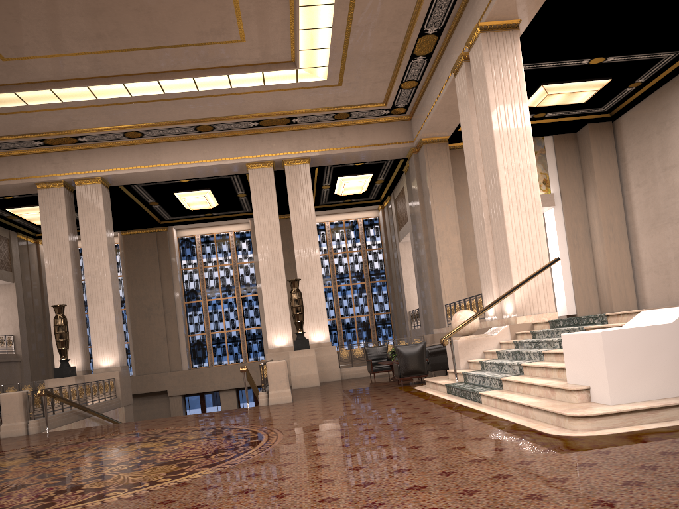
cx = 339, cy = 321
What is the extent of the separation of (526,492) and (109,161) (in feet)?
51.3

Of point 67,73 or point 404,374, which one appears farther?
point 67,73

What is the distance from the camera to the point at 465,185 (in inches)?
664

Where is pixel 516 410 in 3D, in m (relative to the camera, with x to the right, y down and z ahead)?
(1.92, 0.96, 6.32)

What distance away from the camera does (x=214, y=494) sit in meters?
4.22

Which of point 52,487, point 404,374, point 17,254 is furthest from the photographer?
point 17,254

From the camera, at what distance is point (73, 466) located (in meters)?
6.34

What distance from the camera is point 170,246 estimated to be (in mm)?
22944

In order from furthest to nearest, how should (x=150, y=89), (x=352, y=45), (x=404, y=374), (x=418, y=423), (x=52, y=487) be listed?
1. (x=150, y=89)
2. (x=352, y=45)
3. (x=404, y=374)
4. (x=418, y=423)
5. (x=52, y=487)

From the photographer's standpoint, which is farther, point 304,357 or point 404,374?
point 304,357

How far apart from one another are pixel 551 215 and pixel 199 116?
10349mm

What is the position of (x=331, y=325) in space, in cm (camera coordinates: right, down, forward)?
(-34, 17, 2379)

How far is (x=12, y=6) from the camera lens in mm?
10115

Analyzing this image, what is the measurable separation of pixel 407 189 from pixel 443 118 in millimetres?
4214

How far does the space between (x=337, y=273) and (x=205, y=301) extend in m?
5.45

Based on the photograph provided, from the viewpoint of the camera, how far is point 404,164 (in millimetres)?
18358

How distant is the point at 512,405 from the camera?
6453 millimetres

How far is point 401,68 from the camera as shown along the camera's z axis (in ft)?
44.9

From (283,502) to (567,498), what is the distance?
1.72 meters

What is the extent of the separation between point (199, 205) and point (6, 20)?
9876 mm

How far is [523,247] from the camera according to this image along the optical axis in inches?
404

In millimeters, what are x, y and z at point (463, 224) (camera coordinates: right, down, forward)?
(3558, -2797, 16807)

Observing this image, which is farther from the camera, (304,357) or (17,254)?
(17,254)
